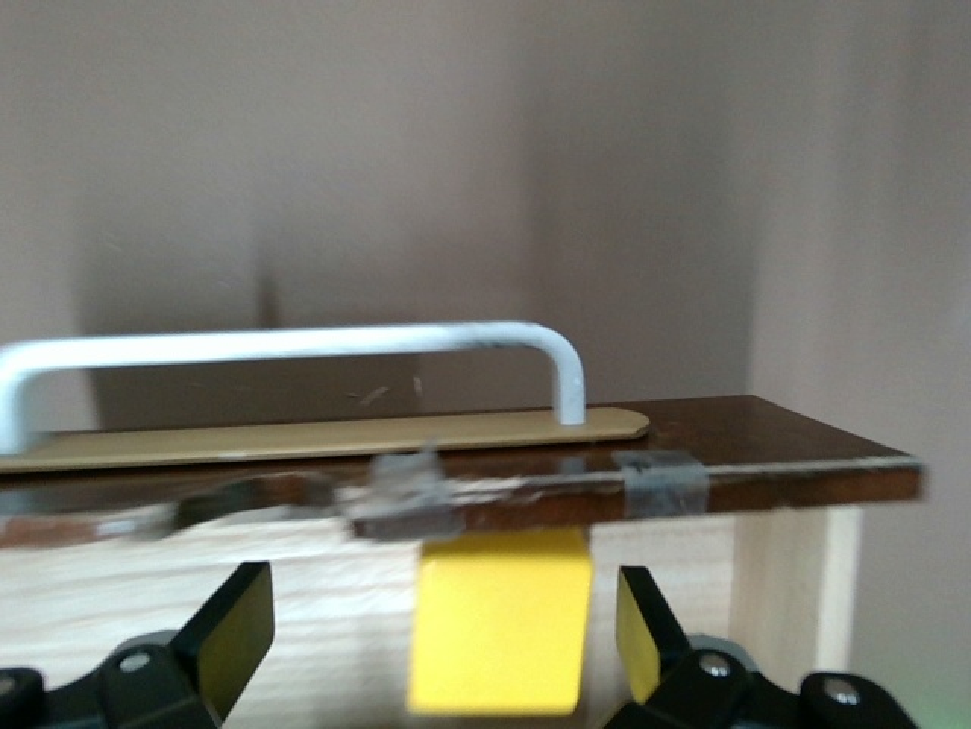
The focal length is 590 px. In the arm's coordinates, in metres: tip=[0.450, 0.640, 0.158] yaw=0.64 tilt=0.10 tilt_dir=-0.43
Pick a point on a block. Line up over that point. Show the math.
Block: pixel (501, 620)
Spot straight below the gripper: (450, 579)
Gap right in the picture ≈ 0.014 m
Gap up in the picture ≈ -0.013 m
Picture right, in the arm's axes = (cos(yaw), sin(yaw)) = (cos(0.64), sin(0.64)) = (0.802, 0.597)
Picture up, in the arm's axes = (-sin(yaw), cos(yaw)) = (-0.597, 0.802)
Move = gap right * picture right + gap up * picture up = 0.014 * (0.802, 0.597) + (-0.013) * (-0.597, 0.802) = (0.019, -0.002) m
Target = tip + move = (0.450, 0.640) + (0.019, -0.002) = (0.469, 0.638) m
Length of the move = sqrt(0.019^2 + (-0.002)^2) = 0.019 m
Lined up to begin with (within 0.02 m)? 0.019 < 0.02, so yes
